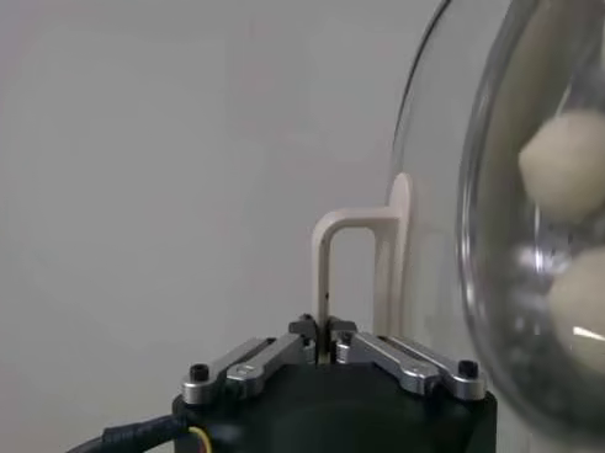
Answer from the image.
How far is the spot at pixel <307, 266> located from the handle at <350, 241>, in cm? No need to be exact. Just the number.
7
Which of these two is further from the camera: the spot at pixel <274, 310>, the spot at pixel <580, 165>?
spot at pixel <274, 310>
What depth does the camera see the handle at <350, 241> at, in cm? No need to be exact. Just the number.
55
